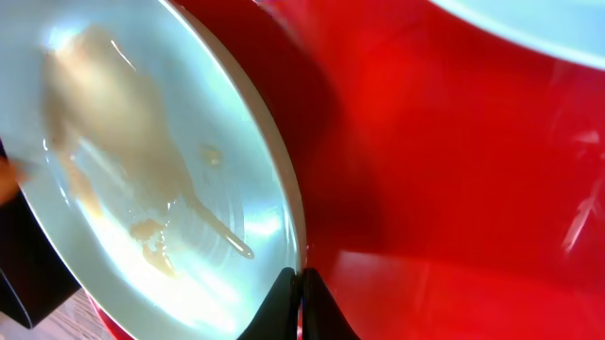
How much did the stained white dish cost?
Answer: I can't tell its price from the photo.
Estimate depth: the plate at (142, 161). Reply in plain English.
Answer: The distance from the camera to the plate at (142, 161) is 13.4 centimeters.
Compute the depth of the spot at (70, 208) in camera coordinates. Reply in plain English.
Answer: Looking through the camera, the spot at (70, 208) is about 15.6 centimeters away.
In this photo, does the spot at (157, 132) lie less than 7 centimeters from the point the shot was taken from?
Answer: no
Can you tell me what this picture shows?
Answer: A white plate with brownish smears is tilted over a glossy red surface, with the dark tips of a gripper at its lower edge and part of another white object at the top right.
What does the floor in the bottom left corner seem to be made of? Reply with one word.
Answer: Wood
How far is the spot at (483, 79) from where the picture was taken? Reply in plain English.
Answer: The z-distance from the camera to the spot at (483, 79) is 7.4 centimeters.
